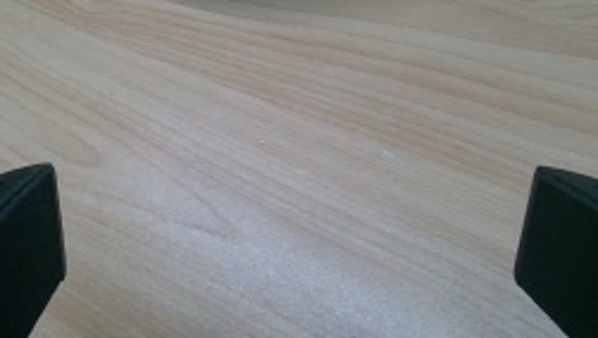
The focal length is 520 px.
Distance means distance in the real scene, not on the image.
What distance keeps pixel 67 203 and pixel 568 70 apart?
0.559 feet

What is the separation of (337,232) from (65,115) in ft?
0.313

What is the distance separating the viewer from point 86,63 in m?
0.179

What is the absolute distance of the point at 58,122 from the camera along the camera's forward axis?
0.527 feet

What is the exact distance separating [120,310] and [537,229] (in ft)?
0.305

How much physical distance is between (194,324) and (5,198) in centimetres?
6.1

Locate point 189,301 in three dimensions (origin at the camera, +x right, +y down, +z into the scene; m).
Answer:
(-0.027, 0.033, 0.126)

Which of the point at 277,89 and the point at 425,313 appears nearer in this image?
the point at 425,313

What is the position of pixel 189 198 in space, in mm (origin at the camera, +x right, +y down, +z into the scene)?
(-31, 8, 145)

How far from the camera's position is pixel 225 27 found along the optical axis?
0.195 metres

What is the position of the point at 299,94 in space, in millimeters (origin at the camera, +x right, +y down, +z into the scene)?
(0, -25, 174)

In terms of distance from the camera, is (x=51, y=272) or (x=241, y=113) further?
(x=241, y=113)

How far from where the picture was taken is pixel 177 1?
20.4cm

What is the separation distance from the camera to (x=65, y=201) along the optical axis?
0.142 metres

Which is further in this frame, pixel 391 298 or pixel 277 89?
pixel 277 89

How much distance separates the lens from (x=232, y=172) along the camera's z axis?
5.96 inches

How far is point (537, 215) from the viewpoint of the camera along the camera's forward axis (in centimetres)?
9.4

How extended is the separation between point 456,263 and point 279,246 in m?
0.045

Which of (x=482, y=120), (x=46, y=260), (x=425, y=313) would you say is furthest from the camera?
(x=482, y=120)

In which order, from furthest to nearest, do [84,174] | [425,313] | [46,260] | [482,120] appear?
[482,120]
[84,174]
[425,313]
[46,260]

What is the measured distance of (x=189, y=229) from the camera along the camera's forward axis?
13.9 cm

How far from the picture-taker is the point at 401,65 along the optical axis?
186 millimetres
